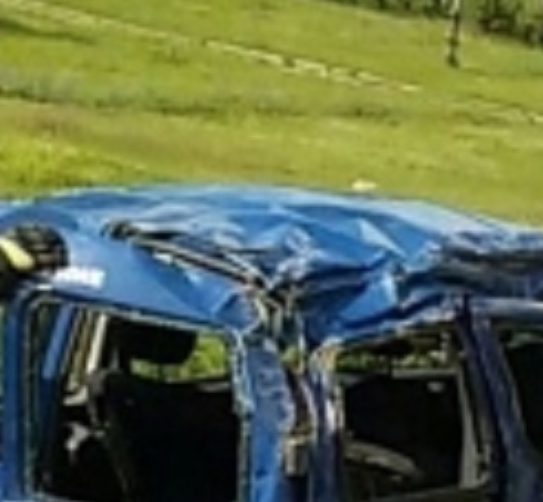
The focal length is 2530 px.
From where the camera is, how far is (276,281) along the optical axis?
225 inches

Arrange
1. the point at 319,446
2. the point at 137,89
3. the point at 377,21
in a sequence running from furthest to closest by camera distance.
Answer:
the point at 377,21 > the point at 137,89 > the point at 319,446

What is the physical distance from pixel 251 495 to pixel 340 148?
28078 millimetres

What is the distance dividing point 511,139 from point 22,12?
12502 mm

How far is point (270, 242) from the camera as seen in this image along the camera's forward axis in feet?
19.4

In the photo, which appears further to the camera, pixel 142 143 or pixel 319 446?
pixel 142 143

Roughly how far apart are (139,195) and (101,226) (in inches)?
24.1

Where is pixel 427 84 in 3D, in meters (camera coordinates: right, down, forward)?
(3.05, -3.25, 49.72)

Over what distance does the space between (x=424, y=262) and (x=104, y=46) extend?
38.2 meters

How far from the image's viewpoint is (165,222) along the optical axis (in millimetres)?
6007

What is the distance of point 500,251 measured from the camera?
252 inches

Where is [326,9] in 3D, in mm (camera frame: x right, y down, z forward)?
(1380, -6031, 63444)

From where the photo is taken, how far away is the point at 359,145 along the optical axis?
113ft

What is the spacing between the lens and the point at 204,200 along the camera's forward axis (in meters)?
6.49

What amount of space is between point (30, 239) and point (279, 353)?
696 millimetres

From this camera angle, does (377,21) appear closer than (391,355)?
No

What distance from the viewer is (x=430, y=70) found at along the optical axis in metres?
52.9

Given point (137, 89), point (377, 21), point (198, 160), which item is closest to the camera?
point (198, 160)

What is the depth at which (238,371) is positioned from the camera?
567 centimetres

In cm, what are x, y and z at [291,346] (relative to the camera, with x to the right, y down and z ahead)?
(4, 21, 567)

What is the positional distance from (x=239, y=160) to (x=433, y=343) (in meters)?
24.5

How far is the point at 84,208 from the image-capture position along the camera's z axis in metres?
6.19

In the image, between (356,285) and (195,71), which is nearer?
(356,285)
